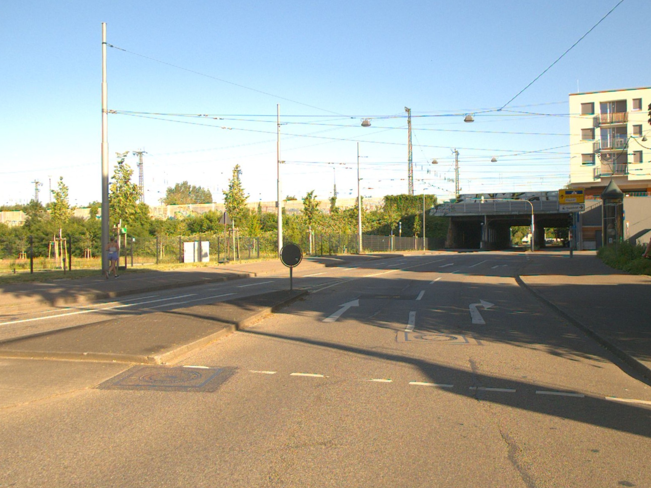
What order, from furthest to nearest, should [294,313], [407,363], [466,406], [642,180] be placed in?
1. [642,180]
2. [294,313]
3. [407,363]
4. [466,406]

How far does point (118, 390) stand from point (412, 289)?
16.1 m

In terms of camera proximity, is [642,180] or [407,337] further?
[642,180]

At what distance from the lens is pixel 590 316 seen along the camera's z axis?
13.0 m

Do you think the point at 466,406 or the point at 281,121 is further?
the point at 281,121

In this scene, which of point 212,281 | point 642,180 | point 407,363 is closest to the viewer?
point 407,363

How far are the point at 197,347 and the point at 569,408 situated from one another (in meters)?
5.55

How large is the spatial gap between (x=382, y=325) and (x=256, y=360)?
4.19 metres

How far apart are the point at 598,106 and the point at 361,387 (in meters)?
78.1

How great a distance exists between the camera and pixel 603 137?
250 ft

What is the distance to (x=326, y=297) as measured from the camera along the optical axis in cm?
1942

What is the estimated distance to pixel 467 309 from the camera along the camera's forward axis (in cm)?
1566

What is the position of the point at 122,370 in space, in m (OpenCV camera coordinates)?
(-2.40, 1.44, 8.22)

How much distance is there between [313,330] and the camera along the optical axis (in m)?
11.9

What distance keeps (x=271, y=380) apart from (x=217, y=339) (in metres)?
3.44

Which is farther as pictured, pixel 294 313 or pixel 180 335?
pixel 294 313

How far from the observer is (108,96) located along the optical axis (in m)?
29.8

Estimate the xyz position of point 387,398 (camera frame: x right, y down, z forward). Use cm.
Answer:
(61, 145, 671)

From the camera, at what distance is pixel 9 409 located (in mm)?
6335

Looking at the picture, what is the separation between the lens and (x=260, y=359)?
355 inches

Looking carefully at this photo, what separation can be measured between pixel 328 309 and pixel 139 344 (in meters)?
6.65

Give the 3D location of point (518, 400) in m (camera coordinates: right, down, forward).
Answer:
(1.88, 1.45, 6.55)

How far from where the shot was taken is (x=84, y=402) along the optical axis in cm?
655
